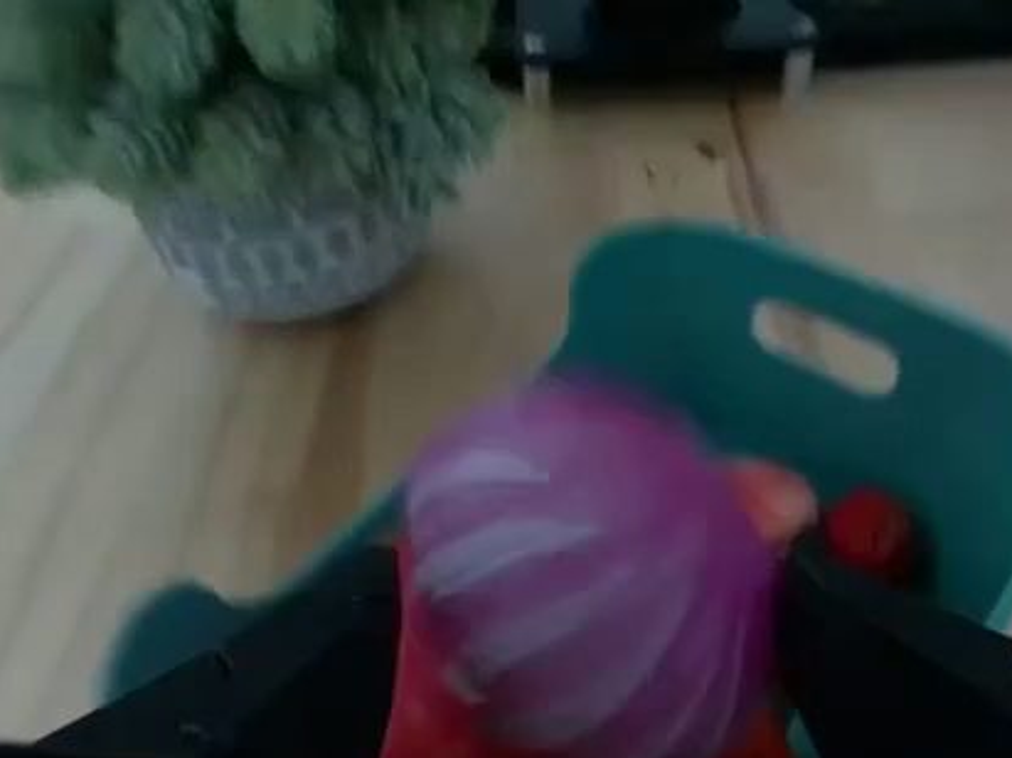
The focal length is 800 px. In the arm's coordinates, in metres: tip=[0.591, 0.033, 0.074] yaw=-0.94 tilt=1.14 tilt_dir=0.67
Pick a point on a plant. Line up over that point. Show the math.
Plant: pixel (240, 99)
Spot straight below the gripper: (589, 590)
Error right in the image: about -0.070 m
Error up in the image: about 0.118 m
Image right, in the arm's axes = (cos(yaw), sin(yaw)) = (cos(-0.94), sin(-0.94)) = (0.590, -0.808)
Image up, in the arm's axes = (-sin(yaw), cos(yaw)) = (0.808, 0.590)
Move = error right * image right + error up * image up = -0.070 * (0.590, -0.808) + 0.118 * (0.808, 0.590) = (0.054, 0.126) m
Target = tip + move = (0.591, 0.033) + (0.054, 0.126) = (0.645, 0.159) m
Distance to move = sqrt(0.054^2 + 0.126^2) = 0.137 m
Already lined up (within 0.02 m)? 0.137 >= 0.02, so no
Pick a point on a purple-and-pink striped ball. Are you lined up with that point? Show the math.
Purple-and-pink striped ball: pixel (589, 604)
Spot straight below the gripper: (589, 590)
Error right in the image: about 0.000 m
Error up in the image: about -0.011 m
Image right, in the arm's axes = (cos(yaw), sin(yaw)) = (cos(-0.94), sin(-0.94)) = (0.590, -0.808)
Image up, in the arm's axes = (-sin(yaw), cos(yaw)) = (0.808, 0.590)
Move = error right * image right + error up * image up = 0.000 * (0.590, -0.808) + (-0.011) * (0.808, 0.590) = (-0.009, -0.006) m
Target = tip + move = (0.591, 0.033) + (-0.009, -0.006) = (0.582, 0.027) m
Distance to move = sqrt((-0.009)^2 + (-0.006)^2) = 0.011 m
Lined up (within 0.02 m)? 0.011 < 0.02, so yes
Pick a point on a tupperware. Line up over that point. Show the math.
Tupperware: pixel (954, 444)
Spot straight below the gripper: (589, 590)
Error right in the image: about 0.074 m
Error up in the image: about 0.047 m
Image right, in the arm's axes = (cos(yaw), sin(yaw)) = (cos(-0.94), sin(-0.94)) = (0.590, -0.808)
Image up, in the arm's axes = (-sin(yaw), cos(yaw)) = (0.808, 0.590)
Move = error right * image right + error up * image up = 0.074 * (0.590, -0.808) + 0.047 * (0.808, 0.590) = (0.082, -0.032) m
Target = tip + move = (0.591, 0.033) + (0.082, -0.032) = (0.673, 0.001) m
Distance to move = sqrt(0.082^2 + (-0.032)^2) = 0.088 m
Already lined up (within 0.02 m)? 0.088 >= 0.02, so no
